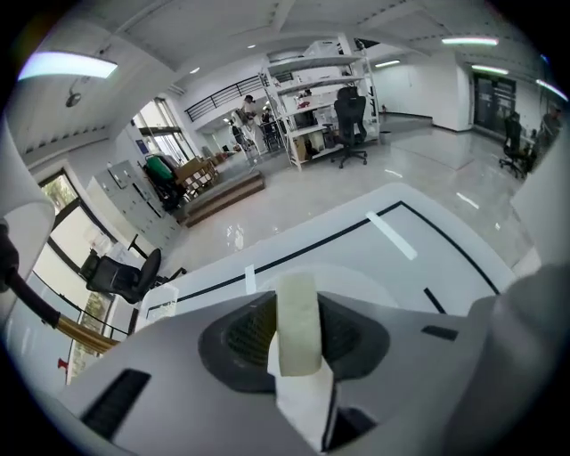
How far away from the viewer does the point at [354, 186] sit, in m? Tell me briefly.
Depth: 1.69 m.

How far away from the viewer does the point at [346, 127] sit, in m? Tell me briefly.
Depth: 1.64 m.

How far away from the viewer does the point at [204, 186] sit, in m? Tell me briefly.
Depth: 3.09 m.

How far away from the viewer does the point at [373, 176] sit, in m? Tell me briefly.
Depth: 1.74 m.

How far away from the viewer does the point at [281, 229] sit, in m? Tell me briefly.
Depth: 1.56 m.

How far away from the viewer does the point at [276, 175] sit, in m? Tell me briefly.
Depth: 2.70 m.

